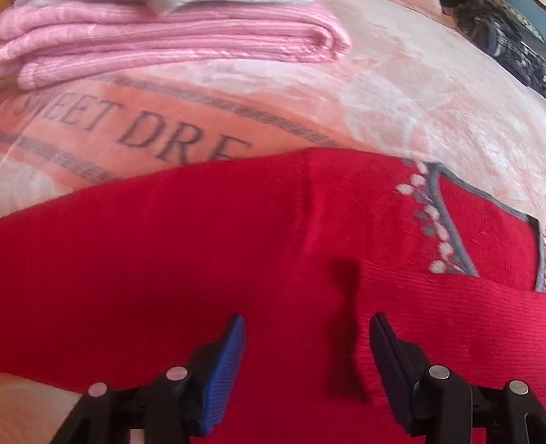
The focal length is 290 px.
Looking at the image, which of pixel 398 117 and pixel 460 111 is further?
pixel 460 111

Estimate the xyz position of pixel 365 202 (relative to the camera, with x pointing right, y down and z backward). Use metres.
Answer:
(0.064, -0.014, -0.190)

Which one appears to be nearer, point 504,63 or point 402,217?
point 402,217

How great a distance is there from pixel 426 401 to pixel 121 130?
25.9 centimetres

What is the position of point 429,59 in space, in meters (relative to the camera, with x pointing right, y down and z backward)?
(0.272, -0.306, -0.398)

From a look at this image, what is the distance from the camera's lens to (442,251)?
0.176m

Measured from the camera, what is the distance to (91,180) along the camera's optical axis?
178 mm

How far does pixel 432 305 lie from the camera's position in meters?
0.152

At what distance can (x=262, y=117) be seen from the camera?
228mm

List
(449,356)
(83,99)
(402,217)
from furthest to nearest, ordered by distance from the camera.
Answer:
(83,99)
(402,217)
(449,356)

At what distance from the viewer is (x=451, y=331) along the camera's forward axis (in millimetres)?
144

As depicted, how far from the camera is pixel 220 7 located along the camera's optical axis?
217 millimetres

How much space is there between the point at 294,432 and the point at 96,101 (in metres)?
0.309

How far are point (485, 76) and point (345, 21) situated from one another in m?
0.358

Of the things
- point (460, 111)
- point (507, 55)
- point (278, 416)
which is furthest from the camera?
point (507, 55)

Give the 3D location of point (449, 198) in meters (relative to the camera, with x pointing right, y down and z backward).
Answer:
(0.146, -0.022, -0.204)

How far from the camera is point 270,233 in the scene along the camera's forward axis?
16.8 cm

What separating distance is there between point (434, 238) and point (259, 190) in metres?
0.129

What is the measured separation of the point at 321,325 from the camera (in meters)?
0.142

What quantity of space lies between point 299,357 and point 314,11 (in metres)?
0.319

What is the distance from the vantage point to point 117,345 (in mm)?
124

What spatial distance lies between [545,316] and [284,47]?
1.242ft

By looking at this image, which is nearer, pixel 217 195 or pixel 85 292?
pixel 85 292
